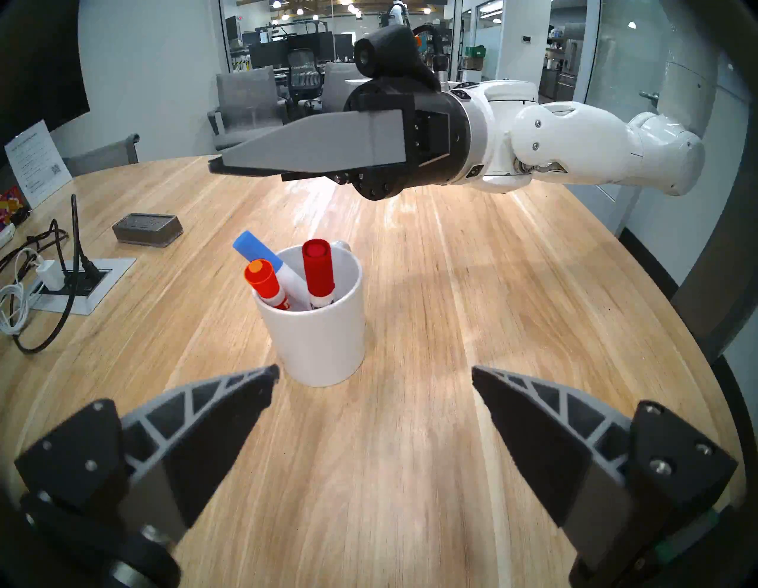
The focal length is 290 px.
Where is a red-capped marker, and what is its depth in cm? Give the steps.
Location: (317, 268)
Edges: (305, 274), (333, 271)
Size in the image = sqrt((333 - 305)**2 + (274 - 271)**2) = 28 px
Physical size ~ 1.7 cm
Depth = focal length * physical size / size in the image = 290 * 1.7 / 28 = 17.6 cm
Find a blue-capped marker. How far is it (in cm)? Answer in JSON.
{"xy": [259, 252], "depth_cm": 18.5}
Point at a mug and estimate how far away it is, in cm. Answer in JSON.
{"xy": [317, 327], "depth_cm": 19.7}
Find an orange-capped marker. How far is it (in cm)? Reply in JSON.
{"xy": [261, 279], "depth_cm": 17.1}
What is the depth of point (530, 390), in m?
0.08
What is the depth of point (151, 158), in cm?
142.2
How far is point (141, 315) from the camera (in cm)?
31.0
